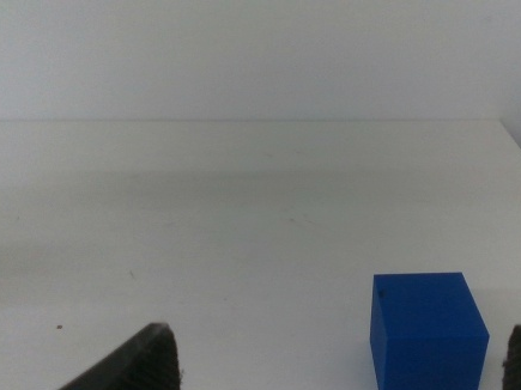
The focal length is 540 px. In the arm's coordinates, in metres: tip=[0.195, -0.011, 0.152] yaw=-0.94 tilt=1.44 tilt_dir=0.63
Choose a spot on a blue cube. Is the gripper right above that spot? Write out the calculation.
Blue cube: pixel (428, 327)
Where the gripper would land: below the image
Gap right in the image ≈ 0.048 m
Gap up in the image ≈ 0.118 m
Image right, in the arm's axes = (cos(yaw), sin(yaw)) = (cos(-0.94), sin(-0.94)) = (0.590, -0.808)
Image up, in the arm's axes = (-sin(yaw), cos(yaw)) = (0.808, 0.590)
Move = gap right * image right + gap up * image up = 0.048 * (0.590, -0.808) + 0.118 * (0.808, 0.590) = (0.124, 0.031) m
New position = tip + move = (0.195, -0.011) + (0.124, 0.031) = (0.319, 0.020) m
Length of the move = sqrt(0.124^2 + 0.031^2) = 0.128 m
Lined up (within 0.02 m)? 0.128 >= 0.02, so no
